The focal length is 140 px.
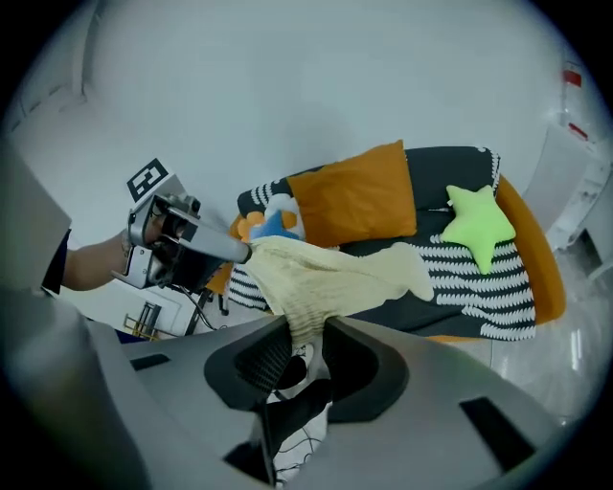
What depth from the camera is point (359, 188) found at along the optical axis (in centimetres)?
51.0

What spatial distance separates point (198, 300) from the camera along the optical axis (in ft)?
4.50

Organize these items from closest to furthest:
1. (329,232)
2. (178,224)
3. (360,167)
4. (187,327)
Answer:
(178,224) < (360,167) < (329,232) < (187,327)

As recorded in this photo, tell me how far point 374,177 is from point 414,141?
27.1 centimetres

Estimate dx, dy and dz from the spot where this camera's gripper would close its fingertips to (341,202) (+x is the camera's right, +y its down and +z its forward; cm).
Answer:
(14.4, -22.3, 45.4)

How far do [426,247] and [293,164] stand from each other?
73.6 cm

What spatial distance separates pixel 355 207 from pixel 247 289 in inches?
27.75

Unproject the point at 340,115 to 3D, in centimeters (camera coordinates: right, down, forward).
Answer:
(13.2, -51.6, 45.6)

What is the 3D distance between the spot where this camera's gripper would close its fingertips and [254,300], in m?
0.72

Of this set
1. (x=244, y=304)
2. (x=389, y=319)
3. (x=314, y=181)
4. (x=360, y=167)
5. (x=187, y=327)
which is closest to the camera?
(x=389, y=319)

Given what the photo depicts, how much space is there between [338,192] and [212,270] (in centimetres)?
51.4

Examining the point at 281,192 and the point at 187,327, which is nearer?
the point at 281,192

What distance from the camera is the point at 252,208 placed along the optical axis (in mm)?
949

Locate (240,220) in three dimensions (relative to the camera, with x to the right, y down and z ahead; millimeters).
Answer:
(-484, -175, 994)

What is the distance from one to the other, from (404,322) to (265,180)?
983 mm

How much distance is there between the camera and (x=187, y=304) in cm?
127.1

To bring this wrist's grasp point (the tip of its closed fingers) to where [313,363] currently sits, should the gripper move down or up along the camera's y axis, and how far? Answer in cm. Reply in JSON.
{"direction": "down", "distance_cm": 66.5}

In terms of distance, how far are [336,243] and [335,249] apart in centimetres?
3.3

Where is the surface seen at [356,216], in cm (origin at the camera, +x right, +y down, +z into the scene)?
(20.0, -11.2, 56.1)

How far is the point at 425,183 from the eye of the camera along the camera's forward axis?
499 millimetres

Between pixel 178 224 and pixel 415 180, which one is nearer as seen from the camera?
pixel 178 224

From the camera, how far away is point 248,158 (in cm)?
72.2

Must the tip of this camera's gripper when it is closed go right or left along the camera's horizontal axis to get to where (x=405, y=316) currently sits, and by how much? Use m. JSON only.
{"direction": "right", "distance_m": 0.332}

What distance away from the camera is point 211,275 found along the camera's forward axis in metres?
0.17

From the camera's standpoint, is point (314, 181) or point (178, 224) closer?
point (178, 224)

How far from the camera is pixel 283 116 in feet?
1.65

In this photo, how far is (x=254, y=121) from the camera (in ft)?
1.76
